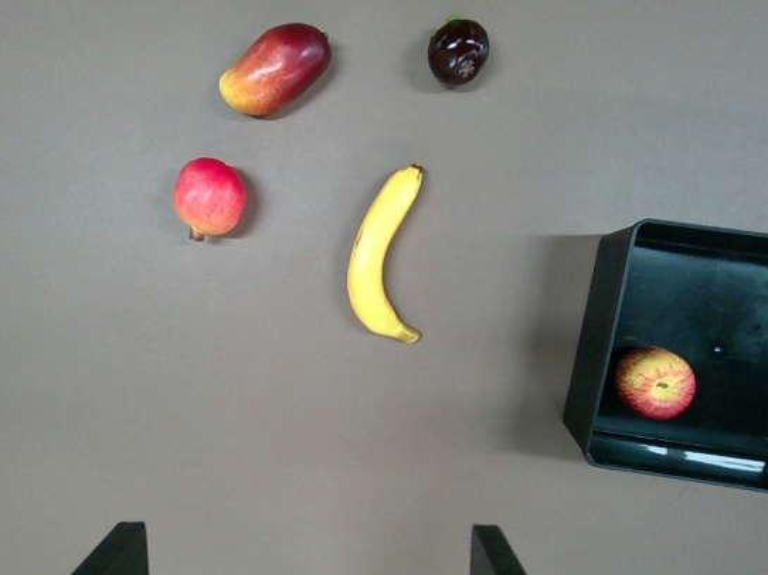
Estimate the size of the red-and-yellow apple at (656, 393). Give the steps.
True size ≈ 7.4 cm
Edges: (656, 347), (656, 419)
Size in pixels = 419 - 347 = 72 px
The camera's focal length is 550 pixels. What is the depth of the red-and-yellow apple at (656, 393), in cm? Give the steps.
Depth = focal length * true size / size in pixels = 550 * 7.4 / 72 = 56.5 cm
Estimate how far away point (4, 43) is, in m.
0.617
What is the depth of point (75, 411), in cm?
68.2
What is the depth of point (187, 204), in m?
0.564
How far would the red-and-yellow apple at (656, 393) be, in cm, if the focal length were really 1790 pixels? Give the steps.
Depth = focal length * true size / size in pixels = 1790 * 7.4 / 72 = 184.0 cm
